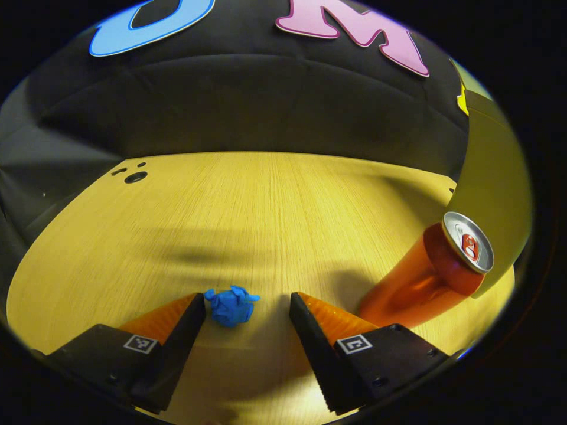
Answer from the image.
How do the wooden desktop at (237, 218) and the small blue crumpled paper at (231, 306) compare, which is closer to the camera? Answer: the small blue crumpled paper
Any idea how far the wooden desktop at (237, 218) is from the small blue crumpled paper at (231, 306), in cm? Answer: around 12.7 cm
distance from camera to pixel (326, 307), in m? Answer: around 0.116 m
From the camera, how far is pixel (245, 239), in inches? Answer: around 7.9 in
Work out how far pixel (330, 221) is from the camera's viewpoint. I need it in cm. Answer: around 24.4 cm
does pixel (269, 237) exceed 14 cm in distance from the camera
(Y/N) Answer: Y
